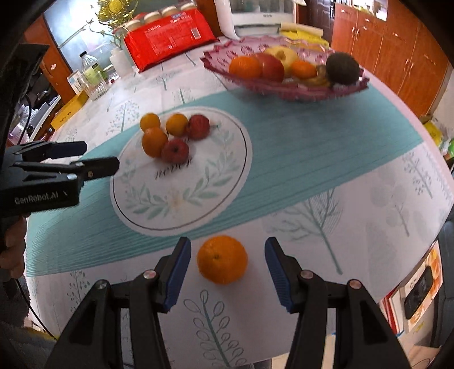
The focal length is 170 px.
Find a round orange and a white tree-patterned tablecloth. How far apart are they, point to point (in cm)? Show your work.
Round orange: pixel (222, 260), depth: about 11.9 cm
White tree-patterned tablecloth: pixel (355, 204), depth: about 15.2 cm
Difference across the image: about 14.8 cm
Depth difference = 15.2 - 11.9 = 3.3 cm
Total distance = sqrt(difference across the image^2 + depth difference^2) = sqrt(14.8^2 + 3.3^2) = 15.2 cm
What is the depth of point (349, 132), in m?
0.20
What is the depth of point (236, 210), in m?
0.17
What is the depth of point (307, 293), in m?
0.06
